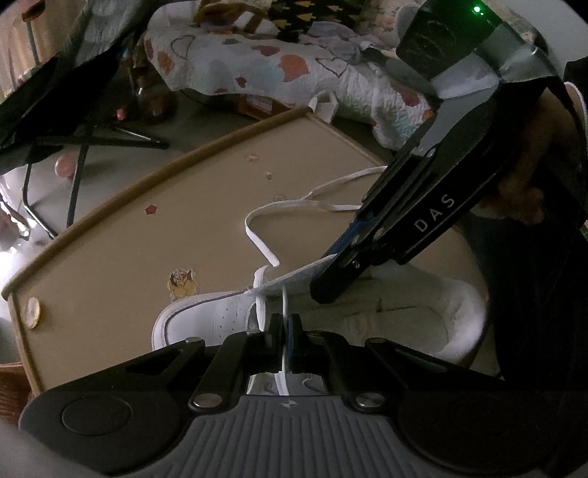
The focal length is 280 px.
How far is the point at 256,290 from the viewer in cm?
16.9

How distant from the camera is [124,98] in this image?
3.239ft

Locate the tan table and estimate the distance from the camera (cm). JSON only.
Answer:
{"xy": [147, 257], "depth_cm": 23.7}

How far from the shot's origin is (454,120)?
0.115 meters

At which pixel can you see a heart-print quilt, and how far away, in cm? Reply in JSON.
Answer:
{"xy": [275, 70], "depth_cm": 68.9}

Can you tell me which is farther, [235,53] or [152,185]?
[235,53]

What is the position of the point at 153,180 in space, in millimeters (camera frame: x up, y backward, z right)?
(86, -280, -156)

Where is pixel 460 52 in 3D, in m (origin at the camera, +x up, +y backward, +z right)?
(0.102, -0.090, 0.085)

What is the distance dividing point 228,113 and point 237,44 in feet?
1.438

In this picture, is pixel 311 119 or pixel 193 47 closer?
pixel 311 119

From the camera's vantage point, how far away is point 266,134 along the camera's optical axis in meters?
0.348

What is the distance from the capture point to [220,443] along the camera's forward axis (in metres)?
0.043

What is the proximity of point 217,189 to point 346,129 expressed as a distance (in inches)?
22.87

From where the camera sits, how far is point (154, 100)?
0.966 m

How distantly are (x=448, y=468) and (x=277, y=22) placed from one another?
4.163ft

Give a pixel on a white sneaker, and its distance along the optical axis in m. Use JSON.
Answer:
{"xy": [221, 312], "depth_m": 0.168}

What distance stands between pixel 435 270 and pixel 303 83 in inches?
26.36

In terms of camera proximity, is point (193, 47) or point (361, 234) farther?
point (193, 47)

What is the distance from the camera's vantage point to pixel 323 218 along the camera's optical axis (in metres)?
0.284

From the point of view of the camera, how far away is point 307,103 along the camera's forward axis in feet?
2.361
